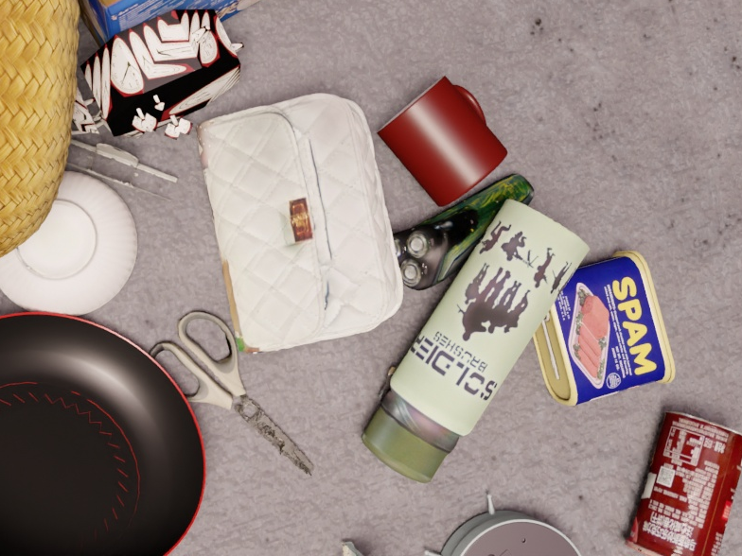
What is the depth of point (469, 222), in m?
0.697
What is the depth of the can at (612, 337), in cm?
74.0
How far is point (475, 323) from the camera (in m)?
0.654
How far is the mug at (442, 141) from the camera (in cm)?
73.2
